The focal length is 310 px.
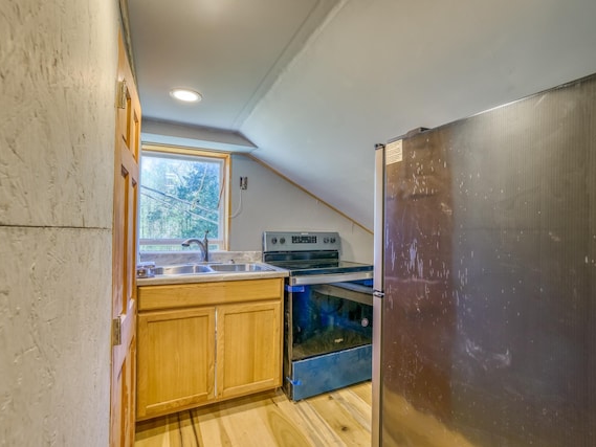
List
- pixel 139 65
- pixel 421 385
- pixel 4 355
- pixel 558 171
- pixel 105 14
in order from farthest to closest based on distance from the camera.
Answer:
1. pixel 139 65
2. pixel 421 385
3. pixel 105 14
4. pixel 558 171
5. pixel 4 355

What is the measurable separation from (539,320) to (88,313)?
3.09 ft

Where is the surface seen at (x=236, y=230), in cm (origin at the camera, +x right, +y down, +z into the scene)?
(-55, 7, 275)

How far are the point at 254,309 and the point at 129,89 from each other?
1493 mm

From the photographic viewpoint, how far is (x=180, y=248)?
8.63ft

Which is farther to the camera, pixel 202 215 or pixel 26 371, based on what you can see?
pixel 202 215

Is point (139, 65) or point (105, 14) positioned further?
point (139, 65)

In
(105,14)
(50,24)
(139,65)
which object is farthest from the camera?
(139,65)

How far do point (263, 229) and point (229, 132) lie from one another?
90 cm

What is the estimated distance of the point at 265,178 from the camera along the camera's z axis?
2.89 meters

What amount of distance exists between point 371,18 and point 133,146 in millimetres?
1101

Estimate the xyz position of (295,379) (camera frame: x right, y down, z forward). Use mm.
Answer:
(-12, 1084, 2126)

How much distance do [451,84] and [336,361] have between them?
1926 millimetres

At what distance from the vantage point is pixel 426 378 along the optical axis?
914 millimetres

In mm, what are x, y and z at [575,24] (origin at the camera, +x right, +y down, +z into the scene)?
(834, -597, 894)

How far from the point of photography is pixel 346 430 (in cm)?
181

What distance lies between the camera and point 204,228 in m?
2.76

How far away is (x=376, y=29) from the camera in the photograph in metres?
1.19

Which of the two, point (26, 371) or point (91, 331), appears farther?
point (91, 331)

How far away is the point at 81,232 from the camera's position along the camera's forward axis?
58cm

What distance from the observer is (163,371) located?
6.11ft

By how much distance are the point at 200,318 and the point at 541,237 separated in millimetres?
1830

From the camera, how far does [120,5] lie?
1107mm
